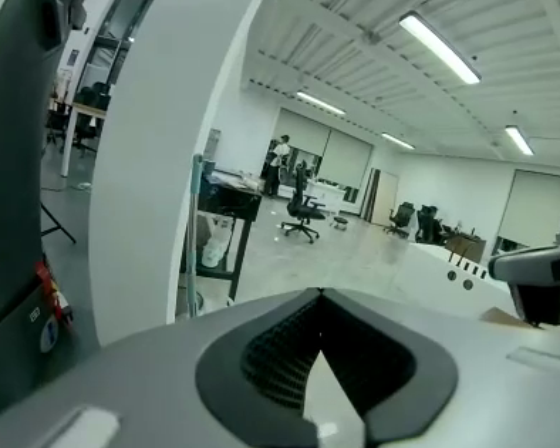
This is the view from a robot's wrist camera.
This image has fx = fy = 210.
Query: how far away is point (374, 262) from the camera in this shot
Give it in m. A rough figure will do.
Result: 3.15 m.
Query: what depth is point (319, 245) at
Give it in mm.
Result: 3352 mm.
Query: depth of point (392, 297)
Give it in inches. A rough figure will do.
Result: 85 in.
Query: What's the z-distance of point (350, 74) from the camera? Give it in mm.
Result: 2977 mm.
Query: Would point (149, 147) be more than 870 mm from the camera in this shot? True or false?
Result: False.
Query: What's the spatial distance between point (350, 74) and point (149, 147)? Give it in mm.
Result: 3771 mm.
